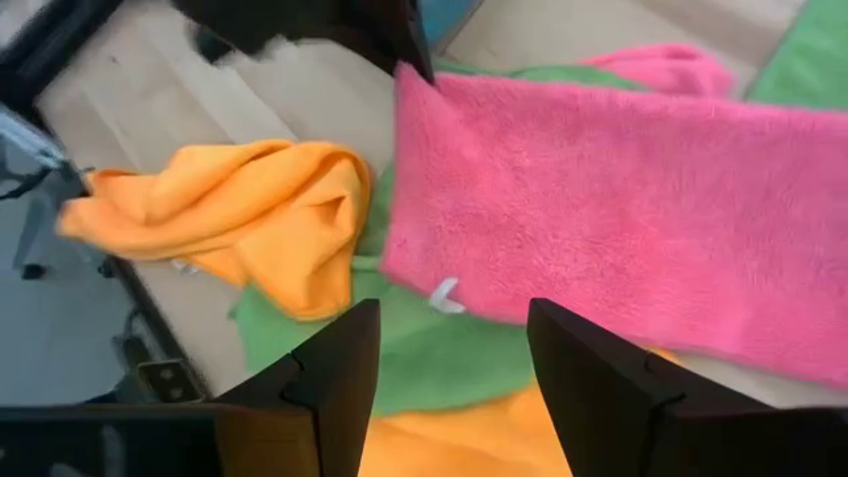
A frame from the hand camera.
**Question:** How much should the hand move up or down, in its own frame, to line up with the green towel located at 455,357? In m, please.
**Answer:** Down: 0.113 m.

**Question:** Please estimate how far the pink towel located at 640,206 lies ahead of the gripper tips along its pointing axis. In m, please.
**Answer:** 0.150 m.

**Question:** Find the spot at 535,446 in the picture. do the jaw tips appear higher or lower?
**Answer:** Higher.

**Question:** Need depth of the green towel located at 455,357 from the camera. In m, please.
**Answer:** 0.280 m.

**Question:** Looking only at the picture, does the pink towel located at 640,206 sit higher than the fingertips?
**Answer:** Yes.

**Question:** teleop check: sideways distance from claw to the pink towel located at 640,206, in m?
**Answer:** Right: 0.121 m.

